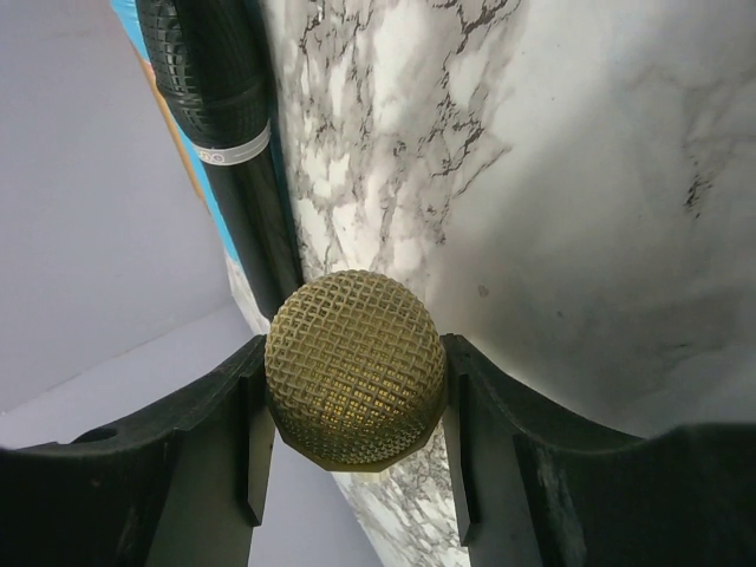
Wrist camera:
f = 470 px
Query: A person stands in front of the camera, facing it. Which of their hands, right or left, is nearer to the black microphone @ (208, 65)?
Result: right
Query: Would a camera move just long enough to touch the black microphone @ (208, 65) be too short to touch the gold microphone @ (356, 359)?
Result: no
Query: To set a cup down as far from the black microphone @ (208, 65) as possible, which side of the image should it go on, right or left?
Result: right
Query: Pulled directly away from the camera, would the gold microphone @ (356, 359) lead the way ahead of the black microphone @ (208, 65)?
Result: no
